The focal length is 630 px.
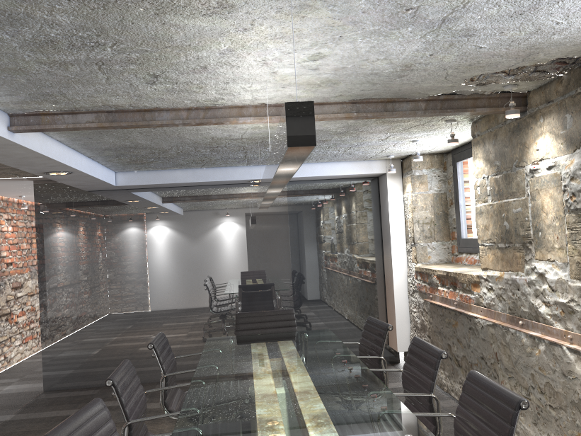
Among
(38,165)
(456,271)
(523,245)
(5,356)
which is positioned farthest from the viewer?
(5,356)

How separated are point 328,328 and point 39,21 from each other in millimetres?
5078

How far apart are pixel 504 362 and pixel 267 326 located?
1.84 meters

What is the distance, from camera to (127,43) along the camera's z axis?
232 centimetres

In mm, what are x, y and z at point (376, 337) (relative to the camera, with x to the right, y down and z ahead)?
(545, 764, 3977)

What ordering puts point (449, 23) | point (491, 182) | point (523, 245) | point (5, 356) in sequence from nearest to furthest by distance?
point (449, 23), point (523, 245), point (491, 182), point (5, 356)

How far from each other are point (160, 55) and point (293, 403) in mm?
1520

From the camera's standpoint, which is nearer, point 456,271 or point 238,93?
point 238,93

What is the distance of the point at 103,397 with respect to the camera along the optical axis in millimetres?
5999

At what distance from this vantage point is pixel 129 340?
651cm

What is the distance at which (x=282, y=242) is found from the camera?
21.9ft

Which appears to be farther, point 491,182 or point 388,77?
point 491,182

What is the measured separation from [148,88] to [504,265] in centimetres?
245

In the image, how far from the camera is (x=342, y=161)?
629 cm

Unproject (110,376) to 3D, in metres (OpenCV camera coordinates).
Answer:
(-0.80, 0.71, 2.81)

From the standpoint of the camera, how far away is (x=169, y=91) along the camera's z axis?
10.1ft

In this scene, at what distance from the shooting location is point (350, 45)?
2.48 m

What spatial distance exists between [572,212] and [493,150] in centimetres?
102

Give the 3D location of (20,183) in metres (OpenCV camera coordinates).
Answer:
(-2.60, -0.33, 6.11)

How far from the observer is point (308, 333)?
14.9ft

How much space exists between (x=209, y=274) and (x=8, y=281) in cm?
191

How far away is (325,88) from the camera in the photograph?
3.18 metres

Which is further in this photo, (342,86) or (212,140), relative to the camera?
(212,140)
